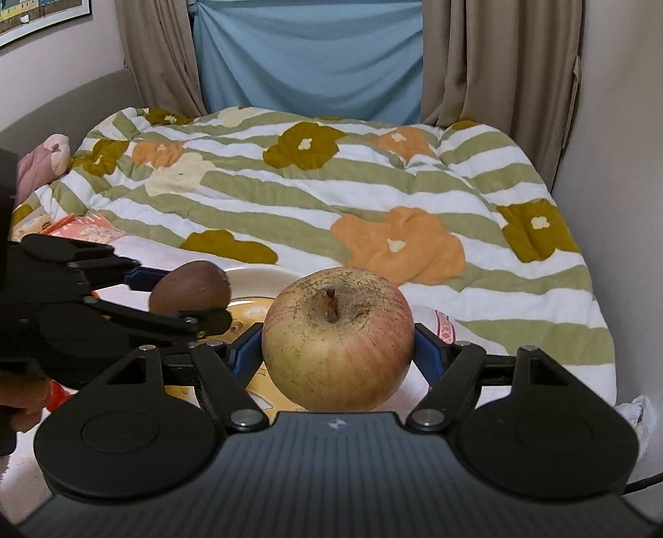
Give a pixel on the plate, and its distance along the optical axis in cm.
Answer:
(264, 277), 28.1 cm

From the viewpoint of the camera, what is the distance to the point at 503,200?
750 millimetres

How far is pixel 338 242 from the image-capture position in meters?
0.63

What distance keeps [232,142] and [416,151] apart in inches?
24.92

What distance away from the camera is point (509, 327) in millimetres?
445

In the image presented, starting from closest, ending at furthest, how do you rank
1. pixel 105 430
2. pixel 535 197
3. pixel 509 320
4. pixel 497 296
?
pixel 105 430 → pixel 509 320 → pixel 497 296 → pixel 535 197

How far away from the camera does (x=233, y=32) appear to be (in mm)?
1185

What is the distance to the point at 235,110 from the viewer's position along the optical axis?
3.955ft

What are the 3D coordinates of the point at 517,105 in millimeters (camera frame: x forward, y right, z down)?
(945, 704, -586)

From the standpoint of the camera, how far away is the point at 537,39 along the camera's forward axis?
737 millimetres

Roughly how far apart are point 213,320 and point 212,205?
2.141ft

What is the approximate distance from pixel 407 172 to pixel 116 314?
745 mm

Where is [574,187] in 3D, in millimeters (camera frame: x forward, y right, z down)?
(888, 900, -259)

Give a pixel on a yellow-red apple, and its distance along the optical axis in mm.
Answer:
(338, 339), 106 mm

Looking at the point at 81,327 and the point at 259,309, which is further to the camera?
the point at 259,309

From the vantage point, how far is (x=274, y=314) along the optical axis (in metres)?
0.12

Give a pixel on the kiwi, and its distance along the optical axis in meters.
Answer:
(188, 288), 0.192 meters

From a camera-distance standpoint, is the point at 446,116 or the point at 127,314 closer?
the point at 127,314

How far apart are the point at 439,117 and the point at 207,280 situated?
1.12m

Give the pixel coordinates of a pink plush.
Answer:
(42,165)

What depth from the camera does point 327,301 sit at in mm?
121
